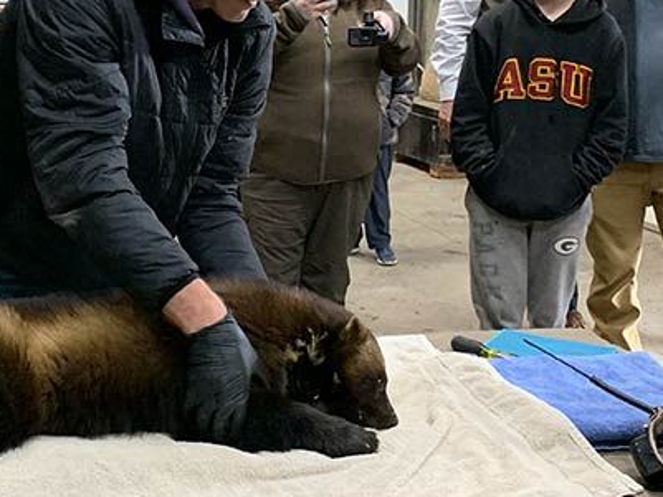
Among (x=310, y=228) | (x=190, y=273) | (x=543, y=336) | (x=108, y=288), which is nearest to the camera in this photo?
(x=190, y=273)

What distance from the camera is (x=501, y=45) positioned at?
4011mm

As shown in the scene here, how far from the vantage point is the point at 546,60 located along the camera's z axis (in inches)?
155

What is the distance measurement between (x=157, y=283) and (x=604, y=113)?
2.41m

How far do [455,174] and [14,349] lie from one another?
24.6 feet

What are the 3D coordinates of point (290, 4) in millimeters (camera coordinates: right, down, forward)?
(-152, -898, 4229)

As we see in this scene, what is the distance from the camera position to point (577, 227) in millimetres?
4080

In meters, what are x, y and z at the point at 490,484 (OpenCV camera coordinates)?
(0.27, 0.41, 2.04)

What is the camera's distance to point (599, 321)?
447cm

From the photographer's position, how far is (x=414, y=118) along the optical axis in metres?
9.69

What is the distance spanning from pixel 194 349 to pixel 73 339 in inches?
9.8

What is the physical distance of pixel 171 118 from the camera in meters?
2.24

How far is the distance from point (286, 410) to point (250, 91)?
28.2 inches

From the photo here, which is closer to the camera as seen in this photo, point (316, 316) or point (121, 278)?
point (121, 278)

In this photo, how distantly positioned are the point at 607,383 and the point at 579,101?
1661 millimetres

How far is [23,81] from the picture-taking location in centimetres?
205

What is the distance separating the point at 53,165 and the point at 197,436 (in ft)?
1.81

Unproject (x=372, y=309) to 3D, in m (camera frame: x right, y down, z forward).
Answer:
(0.20, 0.30, 5.84)

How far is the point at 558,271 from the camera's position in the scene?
13.5 ft

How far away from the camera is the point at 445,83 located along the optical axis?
4.75 m

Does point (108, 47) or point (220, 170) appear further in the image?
point (220, 170)

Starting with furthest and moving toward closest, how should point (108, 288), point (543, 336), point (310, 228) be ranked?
point (310, 228), point (543, 336), point (108, 288)
